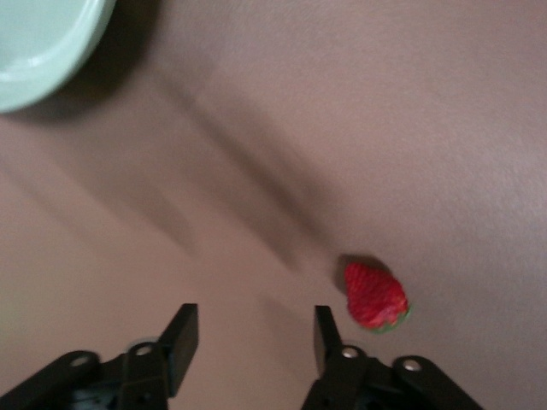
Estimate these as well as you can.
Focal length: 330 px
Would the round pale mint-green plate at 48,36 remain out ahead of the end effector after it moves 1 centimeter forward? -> Yep.
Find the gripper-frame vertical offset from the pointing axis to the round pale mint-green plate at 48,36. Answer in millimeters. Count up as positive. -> +153
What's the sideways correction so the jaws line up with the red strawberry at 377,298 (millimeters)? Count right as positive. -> +61
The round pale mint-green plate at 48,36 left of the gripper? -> Yep.
